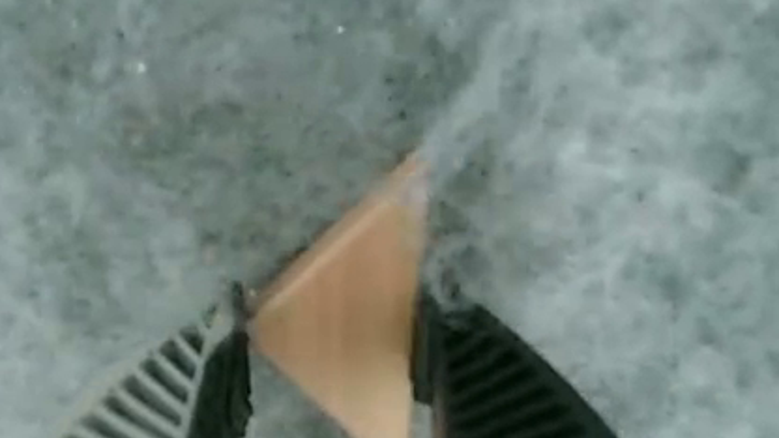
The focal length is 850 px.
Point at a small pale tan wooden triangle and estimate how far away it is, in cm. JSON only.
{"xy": [352, 289], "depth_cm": 11.2}
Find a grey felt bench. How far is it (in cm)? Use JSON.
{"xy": [30, 2], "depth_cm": 11.3}
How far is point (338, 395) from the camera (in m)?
0.118
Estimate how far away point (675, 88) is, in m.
0.116
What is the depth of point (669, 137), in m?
0.118
